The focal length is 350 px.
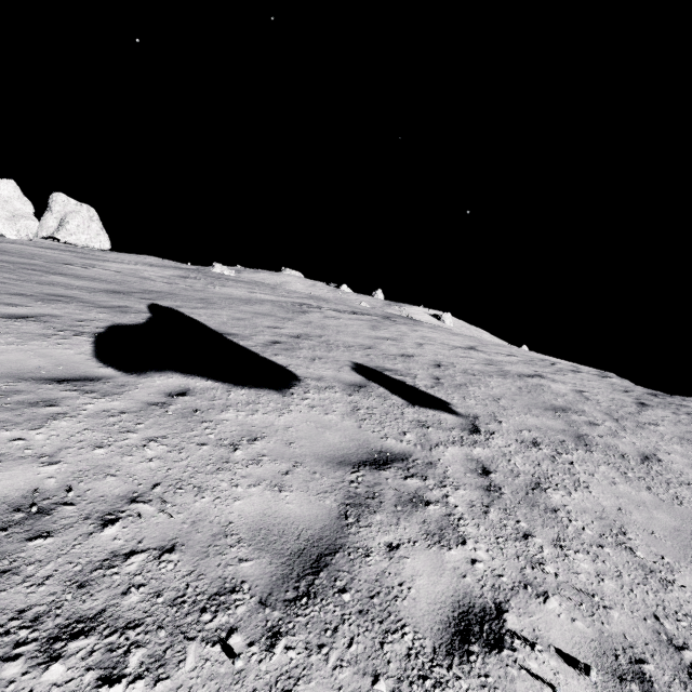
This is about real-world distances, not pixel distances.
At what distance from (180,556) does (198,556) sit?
117 millimetres

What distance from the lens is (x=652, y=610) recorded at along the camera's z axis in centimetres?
274

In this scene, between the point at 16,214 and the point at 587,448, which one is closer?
the point at 587,448

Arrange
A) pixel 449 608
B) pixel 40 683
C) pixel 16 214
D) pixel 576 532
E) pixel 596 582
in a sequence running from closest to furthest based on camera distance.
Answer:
pixel 40 683 < pixel 449 608 < pixel 596 582 < pixel 576 532 < pixel 16 214

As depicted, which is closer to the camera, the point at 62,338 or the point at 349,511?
the point at 349,511

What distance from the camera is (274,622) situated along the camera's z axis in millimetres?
2049

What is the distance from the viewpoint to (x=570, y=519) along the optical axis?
3738mm

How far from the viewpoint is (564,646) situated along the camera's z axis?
229 cm

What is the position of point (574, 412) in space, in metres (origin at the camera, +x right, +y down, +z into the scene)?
(5.22, 1.52, 7.89)

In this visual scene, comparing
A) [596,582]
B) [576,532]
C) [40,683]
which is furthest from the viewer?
[576,532]

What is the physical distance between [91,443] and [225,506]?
152 centimetres

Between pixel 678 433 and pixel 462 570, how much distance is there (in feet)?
27.9

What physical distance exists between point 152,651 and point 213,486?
135 cm

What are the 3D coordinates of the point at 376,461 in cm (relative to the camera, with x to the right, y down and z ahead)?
(36, 136, 408)

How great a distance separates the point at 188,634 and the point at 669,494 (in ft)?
20.1

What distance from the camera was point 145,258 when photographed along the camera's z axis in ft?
118

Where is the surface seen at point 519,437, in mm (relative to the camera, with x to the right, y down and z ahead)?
(2898, 1526, 5777)

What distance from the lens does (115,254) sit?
35.2 meters

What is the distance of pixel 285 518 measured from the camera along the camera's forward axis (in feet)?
9.45

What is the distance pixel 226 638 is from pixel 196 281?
17838 mm

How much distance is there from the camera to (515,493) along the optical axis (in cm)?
403

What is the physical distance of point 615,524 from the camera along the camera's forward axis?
381 cm

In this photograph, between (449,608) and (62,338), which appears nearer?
(449,608)
